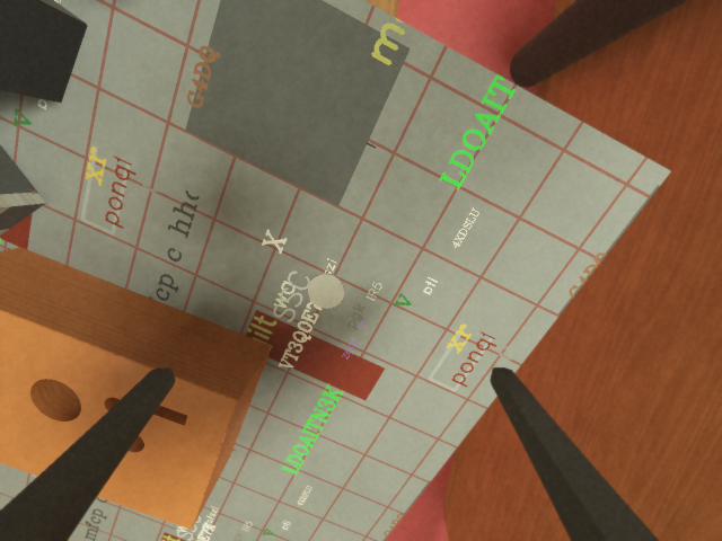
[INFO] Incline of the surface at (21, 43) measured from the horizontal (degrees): 90
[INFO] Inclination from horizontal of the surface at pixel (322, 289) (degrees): 0
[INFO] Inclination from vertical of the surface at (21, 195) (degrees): 0
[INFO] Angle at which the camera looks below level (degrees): 72
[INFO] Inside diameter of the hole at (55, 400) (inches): 1.0
